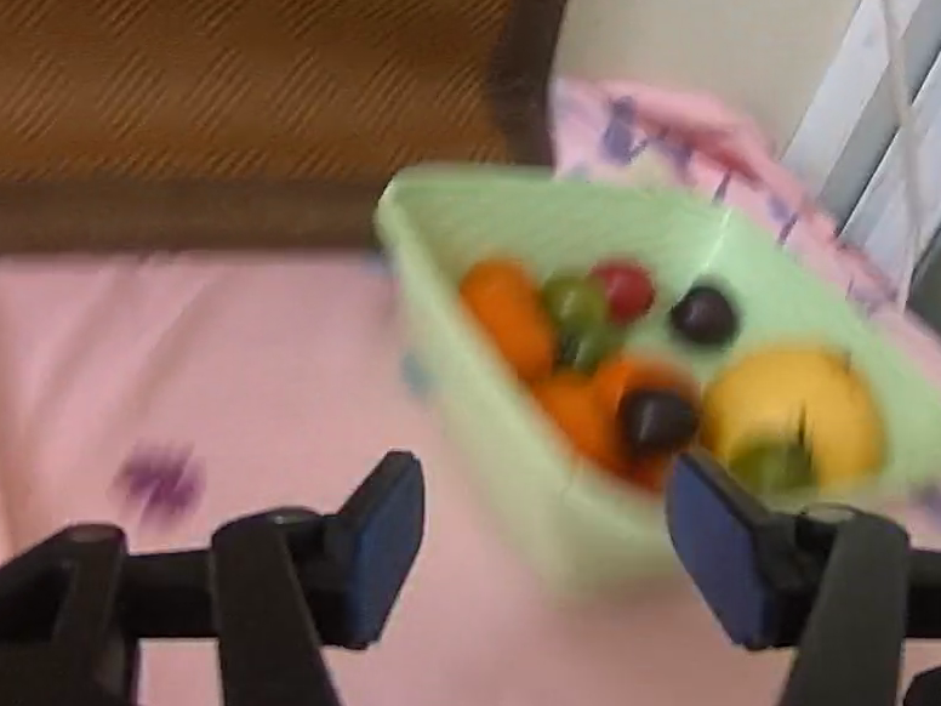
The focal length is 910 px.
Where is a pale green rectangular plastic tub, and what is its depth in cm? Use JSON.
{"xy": [587, 530], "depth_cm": 22.1}
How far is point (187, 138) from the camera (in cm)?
35.6
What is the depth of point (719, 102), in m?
0.583
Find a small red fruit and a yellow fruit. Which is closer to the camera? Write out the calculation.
Small red fruit: at (628, 284), depth: about 35.5 cm
Yellow fruit: at (796, 388), depth: about 27.4 cm
Comparison: 27.4 < 35.5
Closer: yellow fruit
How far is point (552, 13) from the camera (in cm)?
44.5
